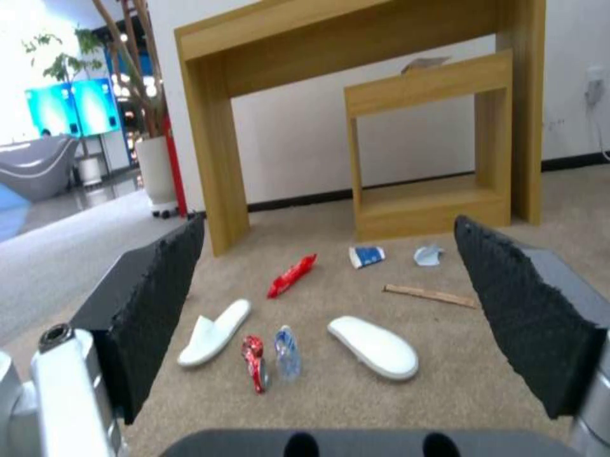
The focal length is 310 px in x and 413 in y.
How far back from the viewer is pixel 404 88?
3.773 ft

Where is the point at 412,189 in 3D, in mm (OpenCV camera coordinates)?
(513, -146, 1470)

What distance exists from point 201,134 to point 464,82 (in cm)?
109.8

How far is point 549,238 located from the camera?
1019 mm

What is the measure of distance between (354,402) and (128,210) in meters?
3.23

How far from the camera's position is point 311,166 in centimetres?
196.1

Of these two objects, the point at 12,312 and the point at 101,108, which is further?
the point at 101,108

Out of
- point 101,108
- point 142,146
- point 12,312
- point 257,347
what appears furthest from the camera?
point 101,108

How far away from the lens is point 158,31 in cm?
200.3

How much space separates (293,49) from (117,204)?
308.5 centimetres

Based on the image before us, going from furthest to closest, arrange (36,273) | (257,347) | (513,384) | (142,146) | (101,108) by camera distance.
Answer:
(101,108), (142,146), (36,273), (257,347), (513,384)

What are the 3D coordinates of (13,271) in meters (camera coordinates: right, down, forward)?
(-1.866, 0.200, 1.933)

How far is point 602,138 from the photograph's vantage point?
1.59 metres

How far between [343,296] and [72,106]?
25.335ft

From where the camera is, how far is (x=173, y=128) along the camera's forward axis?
6.934 feet

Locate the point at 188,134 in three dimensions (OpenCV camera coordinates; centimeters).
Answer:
(-80.3, -49.0, 209.1)

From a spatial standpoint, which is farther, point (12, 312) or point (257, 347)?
point (12, 312)

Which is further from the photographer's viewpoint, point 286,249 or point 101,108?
point 101,108

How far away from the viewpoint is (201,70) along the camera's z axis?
1426mm

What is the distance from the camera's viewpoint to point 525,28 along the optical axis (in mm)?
1065

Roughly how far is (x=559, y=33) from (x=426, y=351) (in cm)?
165.2

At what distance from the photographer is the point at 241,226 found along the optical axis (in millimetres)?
1741

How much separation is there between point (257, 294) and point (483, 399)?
723 mm
